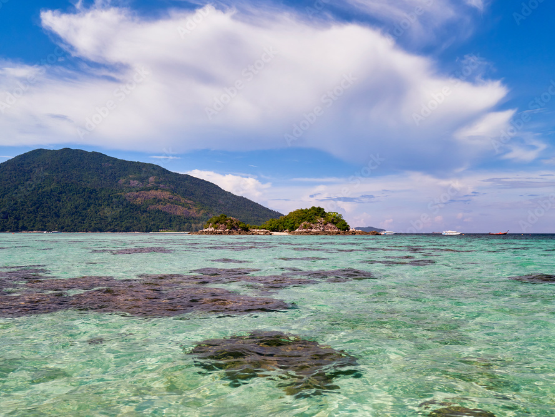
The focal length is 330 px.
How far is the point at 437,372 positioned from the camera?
18.7 ft

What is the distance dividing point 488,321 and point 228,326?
721cm

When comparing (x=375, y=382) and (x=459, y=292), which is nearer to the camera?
(x=375, y=382)

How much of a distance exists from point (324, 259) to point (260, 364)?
25000 mm

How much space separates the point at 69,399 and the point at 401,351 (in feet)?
19.5

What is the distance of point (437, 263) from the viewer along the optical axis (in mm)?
25989

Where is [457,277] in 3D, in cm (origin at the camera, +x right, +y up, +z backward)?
(997, -383, -1814)

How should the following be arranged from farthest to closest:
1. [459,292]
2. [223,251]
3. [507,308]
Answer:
[223,251] > [459,292] > [507,308]

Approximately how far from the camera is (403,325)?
28.3ft

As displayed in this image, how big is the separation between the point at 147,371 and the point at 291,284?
10.1 m

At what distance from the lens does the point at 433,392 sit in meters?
5.01

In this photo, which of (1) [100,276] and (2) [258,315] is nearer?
(2) [258,315]

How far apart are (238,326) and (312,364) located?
2927mm

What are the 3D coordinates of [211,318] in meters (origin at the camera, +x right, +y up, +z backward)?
(-1.83, -3.09, -9.15)

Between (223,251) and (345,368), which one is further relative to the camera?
(223,251)

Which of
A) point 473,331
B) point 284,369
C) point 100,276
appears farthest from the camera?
point 100,276

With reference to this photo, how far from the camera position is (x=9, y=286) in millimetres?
14002

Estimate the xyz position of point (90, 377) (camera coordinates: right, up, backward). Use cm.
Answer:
(-315, -286, -551)

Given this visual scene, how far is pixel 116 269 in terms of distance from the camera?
2083 centimetres

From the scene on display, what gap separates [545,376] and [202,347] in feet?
20.9

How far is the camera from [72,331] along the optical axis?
802 cm

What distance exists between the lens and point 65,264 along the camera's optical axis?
76.9ft

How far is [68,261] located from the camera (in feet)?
86.3
